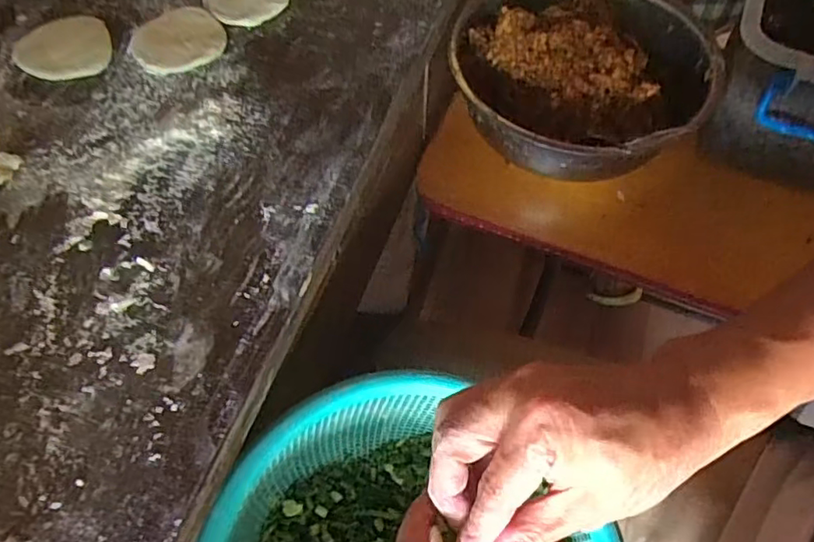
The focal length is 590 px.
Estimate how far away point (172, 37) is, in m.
0.472
